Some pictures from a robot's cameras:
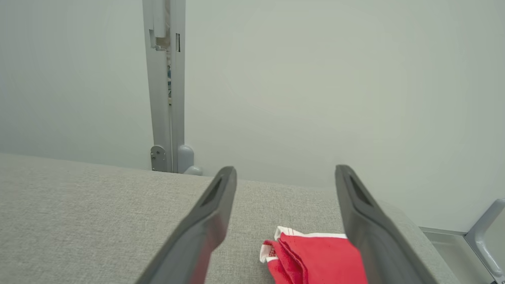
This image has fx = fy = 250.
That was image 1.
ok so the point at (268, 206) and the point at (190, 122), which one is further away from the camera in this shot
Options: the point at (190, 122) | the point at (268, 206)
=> the point at (190, 122)
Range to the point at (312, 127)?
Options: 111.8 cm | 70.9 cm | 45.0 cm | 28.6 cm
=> 45.0 cm
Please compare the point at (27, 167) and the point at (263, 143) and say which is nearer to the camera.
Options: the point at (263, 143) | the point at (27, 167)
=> the point at (27, 167)
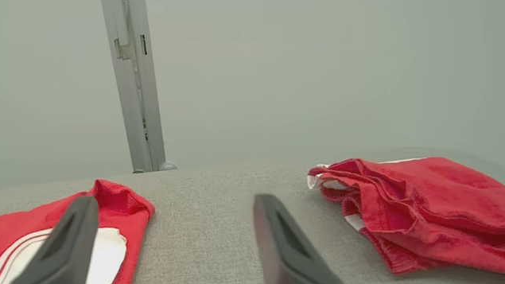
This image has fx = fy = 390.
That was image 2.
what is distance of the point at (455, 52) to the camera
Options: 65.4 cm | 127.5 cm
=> 65.4 cm
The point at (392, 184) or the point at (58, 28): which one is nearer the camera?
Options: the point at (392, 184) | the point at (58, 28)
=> the point at (392, 184)
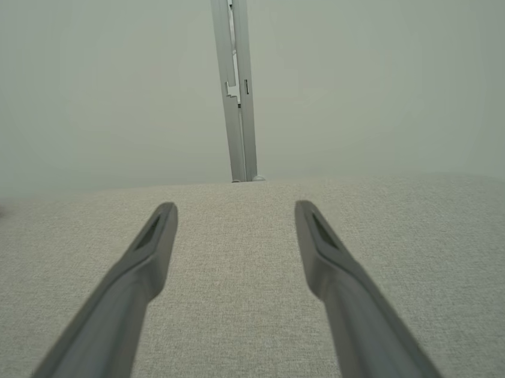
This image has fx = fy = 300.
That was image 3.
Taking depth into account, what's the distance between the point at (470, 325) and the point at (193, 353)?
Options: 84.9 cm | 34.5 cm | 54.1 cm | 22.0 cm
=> 22.0 cm
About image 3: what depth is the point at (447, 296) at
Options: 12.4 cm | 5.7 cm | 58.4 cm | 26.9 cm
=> 26.9 cm
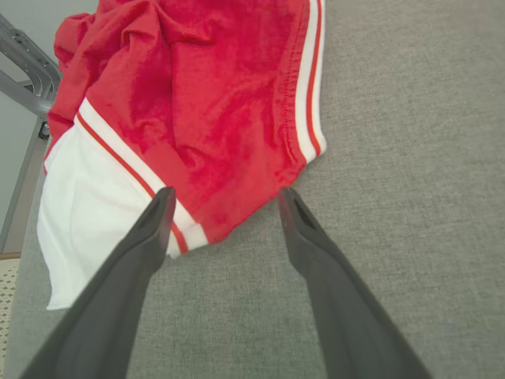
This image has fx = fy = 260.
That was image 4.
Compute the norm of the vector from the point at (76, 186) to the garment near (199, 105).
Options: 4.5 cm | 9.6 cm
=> 9.6 cm
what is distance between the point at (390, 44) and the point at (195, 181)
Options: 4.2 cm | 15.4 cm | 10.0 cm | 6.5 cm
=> 15.4 cm
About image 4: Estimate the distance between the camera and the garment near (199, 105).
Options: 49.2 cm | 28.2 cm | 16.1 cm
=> 16.1 cm
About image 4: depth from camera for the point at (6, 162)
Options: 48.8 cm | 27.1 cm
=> 48.8 cm
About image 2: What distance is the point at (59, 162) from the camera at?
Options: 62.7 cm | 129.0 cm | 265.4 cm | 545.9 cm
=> 62.7 cm
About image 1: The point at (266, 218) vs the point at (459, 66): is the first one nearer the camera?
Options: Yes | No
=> Yes
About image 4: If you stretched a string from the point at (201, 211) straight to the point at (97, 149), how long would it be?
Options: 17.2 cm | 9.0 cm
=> 9.0 cm
